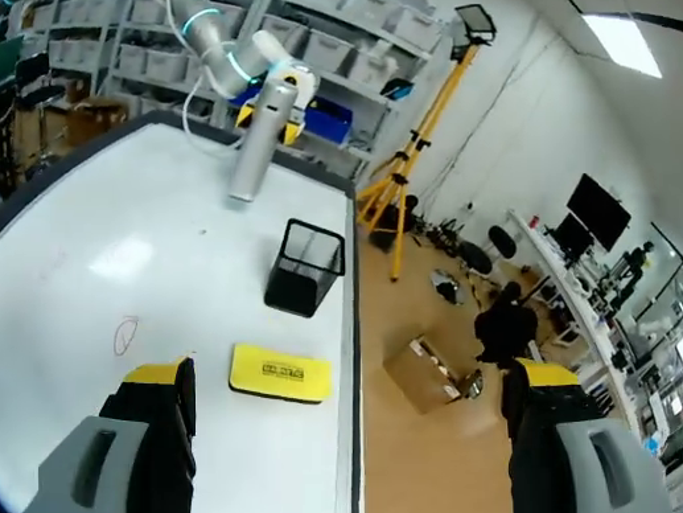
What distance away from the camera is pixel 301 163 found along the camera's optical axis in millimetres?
723

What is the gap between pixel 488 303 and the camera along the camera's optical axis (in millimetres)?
2245

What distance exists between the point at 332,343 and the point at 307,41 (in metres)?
1.813

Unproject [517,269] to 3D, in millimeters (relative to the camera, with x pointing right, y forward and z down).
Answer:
(2363, 3226, 196)

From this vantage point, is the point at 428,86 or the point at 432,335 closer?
the point at 432,335

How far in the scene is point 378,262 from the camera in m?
1.947

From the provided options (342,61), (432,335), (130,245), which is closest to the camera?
(130,245)

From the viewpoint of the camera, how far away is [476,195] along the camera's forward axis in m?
2.594

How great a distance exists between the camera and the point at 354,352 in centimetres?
36.7

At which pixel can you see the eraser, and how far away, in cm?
(280, 373), 27.2 cm

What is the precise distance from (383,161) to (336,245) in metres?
2.180

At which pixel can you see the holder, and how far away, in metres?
(307,266), 0.309 metres

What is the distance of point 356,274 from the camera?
49.2cm

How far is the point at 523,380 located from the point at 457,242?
2880 millimetres

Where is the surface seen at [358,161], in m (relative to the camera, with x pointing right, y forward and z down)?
(0.138, 2.200, -0.776)

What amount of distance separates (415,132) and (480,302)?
1510 millimetres

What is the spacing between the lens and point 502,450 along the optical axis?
1135 millimetres

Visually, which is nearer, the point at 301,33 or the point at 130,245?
the point at 130,245

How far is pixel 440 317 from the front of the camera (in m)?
1.795
